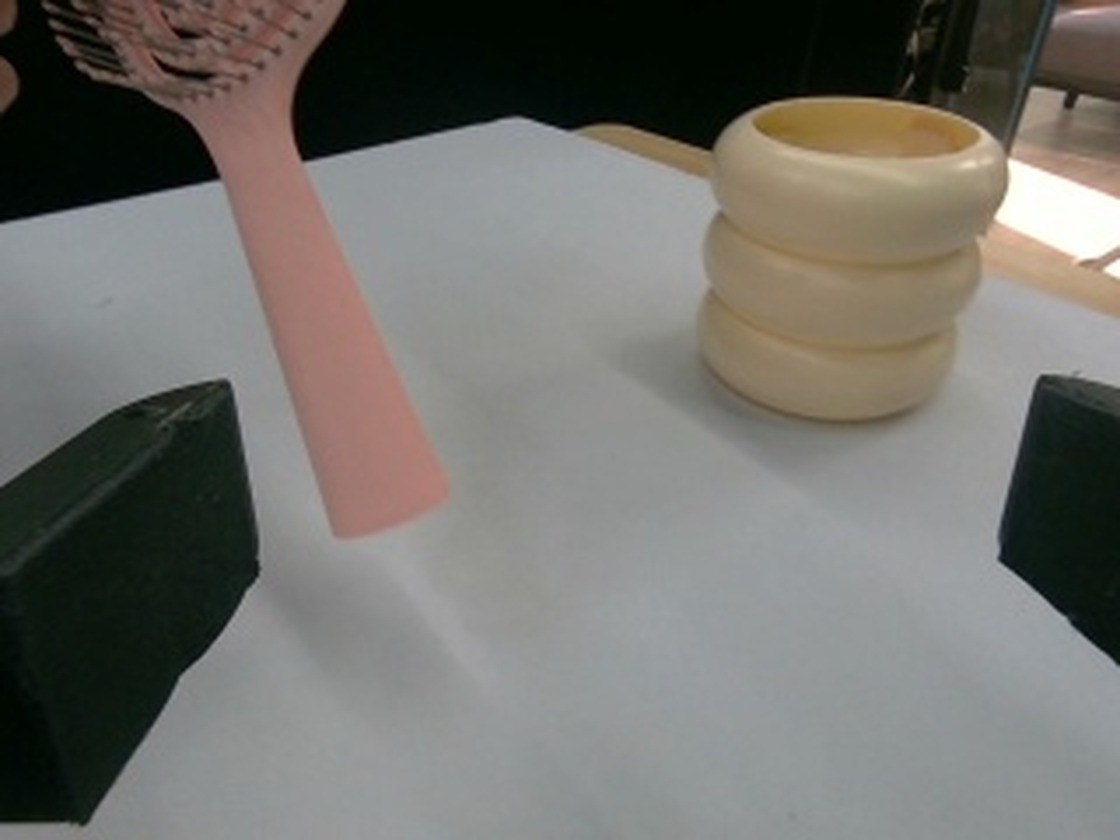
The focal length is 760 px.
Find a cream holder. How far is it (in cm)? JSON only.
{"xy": [859, 183], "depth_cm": 23.7}
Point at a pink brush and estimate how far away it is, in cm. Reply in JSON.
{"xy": [211, 54], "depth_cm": 16.9}
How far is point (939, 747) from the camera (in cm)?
18.6
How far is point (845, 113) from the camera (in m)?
0.303
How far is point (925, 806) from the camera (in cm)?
17.4
